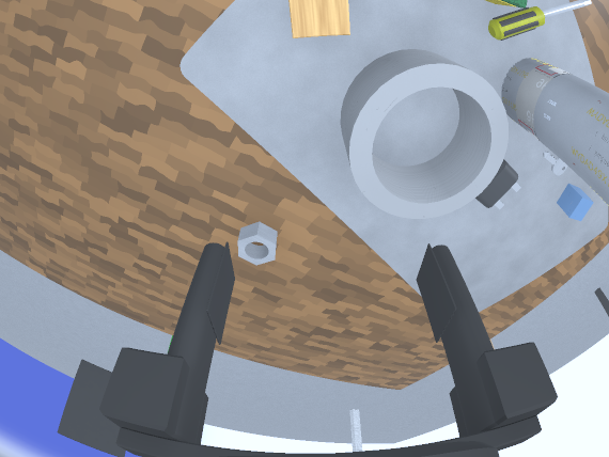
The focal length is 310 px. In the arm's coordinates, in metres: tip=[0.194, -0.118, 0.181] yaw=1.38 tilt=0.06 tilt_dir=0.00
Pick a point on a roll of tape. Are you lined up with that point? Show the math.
Roll of tape: at (444, 170)
Going straight down, the gripper lands at: (318, 141)
Error right in the image ~ 0.090 m
Error up in the image ~ -0.008 m
Image right, in the arm's axes = (cos(yaw), sin(yaw)) = (cos(1.38), sin(1.38)) = (0.190, 0.982)
Image up, in the arm's axes = (-sin(yaw), cos(yaw)) = (-0.982, 0.190)
Move = error right * image right + error up * image up = 0.090 * (0.190, 0.982) + (-0.008) * (-0.982, 0.190) = (0.025, 0.087) m
Goal = tip + move = (0.194, -0.118) + (0.025, 0.087) = (0.219, -0.031) m
Distance to move = sqrt(0.025**2 + 0.087**2) = 0.091 m
Lined up (within 0.02 m)? 0.091 >= 0.02, so no
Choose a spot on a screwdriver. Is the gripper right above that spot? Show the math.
Screwdriver: at (528, 19)
Going straight down, the gripper lands at: (318, 141)
Error right in the image ~ 0.134 m
Error up in the image ~ 0.109 m
Image right, in the arm's axes = (cos(yaw), sin(yaw)) = (cos(1.38), sin(1.38)) = (0.190, 0.982)
Image up, in the arm's axes = (-sin(yaw), cos(yaw)) = (-0.982, 0.190)
Move = error right * image right + error up * image up = 0.134 * (0.190, 0.982) + 0.109 * (-0.982, 0.190) = (-0.082, 0.152) m
Goal = tip + move = (0.194, -0.118) + (-0.082, 0.152) = (0.112, 0.034) m
Distance to move = sqrt((-0.082)**2 + 0.152**2) = 0.173 m
Lined up (within 0.02 m)? 0.173 >= 0.02, so no
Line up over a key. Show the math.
Key: at (556, 162)
Going straight down, the gripper lands at: (318, 141)
Error right in the image ~ 0.218 m
Error up in the image ~ -0.001 m
Image right, in the arm's axes = (cos(yaw), sin(yaw)) = (cos(1.38), sin(1.38)) = (0.190, 0.982)
Image up, in the arm's axes = (-sin(yaw), cos(yaw)) = (-0.982, 0.190)
Move = error right * image right + error up * image up = 0.218 * (0.190, 0.982) + (-0.001) * (-0.982, 0.190) = (0.042, 0.214) m
Goal = tip + move = (0.194, -0.118) + (0.042, 0.214) = (0.236, 0.096) m
Distance to move = sqrt(0.042**2 + 0.214**2) = 0.218 m
Lined up already (within 0.02 m)? 0.218 >= 0.02, so no
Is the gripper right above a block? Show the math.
Block: at (318, 5)
Going straight down, the gripper lands at: (318, 141)
Error right in the image ~ -0.004 m
Error up in the image ~ 0.094 m
Image right, in the arm's axes = (cos(yaw), sin(yaw)) = (cos(1.38), sin(1.38)) = (0.190, 0.982)
Image up, in the arm's axes = (-sin(yaw), cos(yaw)) = (-0.982, 0.190)
Move = error right * image right + error up * image up = -0.004 * (0.190, 0.982) + 0.094 * (-0.982, 0.190) = (-0.093, 0.014) m
Goal = tip + move = (0.194, -0.118) + (-0.093, 0.014) = (0.101, -0.104) m
Distance to move = sqrt((-0.093)**2 + 0.014**2) = 0.094 m
Lined up (within 0.02 m)? 0.094 >= 0.02, so no
